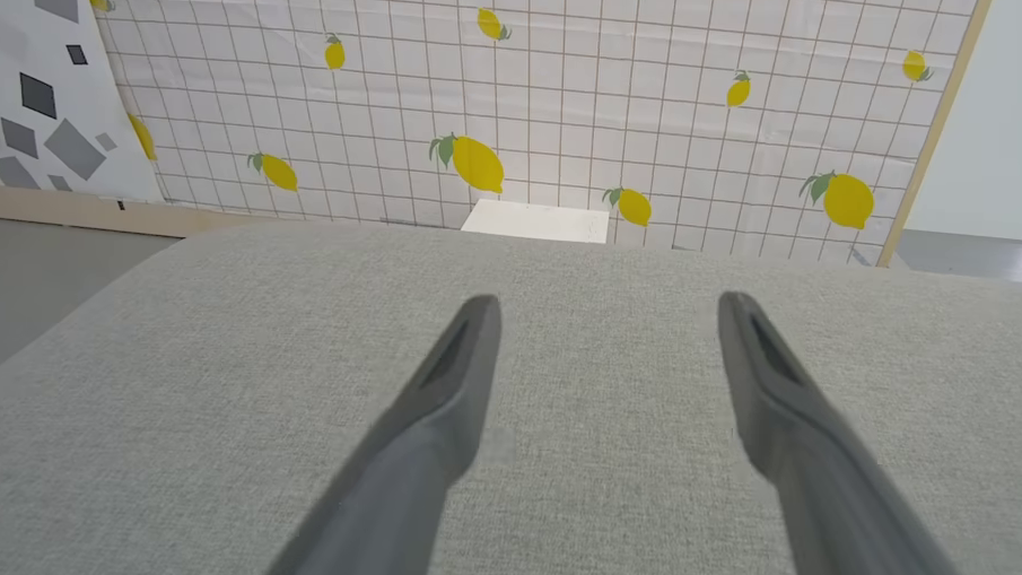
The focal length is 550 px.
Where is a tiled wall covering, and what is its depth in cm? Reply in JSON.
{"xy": [400, 53], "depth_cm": 80.5}
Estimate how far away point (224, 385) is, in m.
0.25
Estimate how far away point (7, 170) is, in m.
1.00
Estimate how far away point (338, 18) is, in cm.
78.4
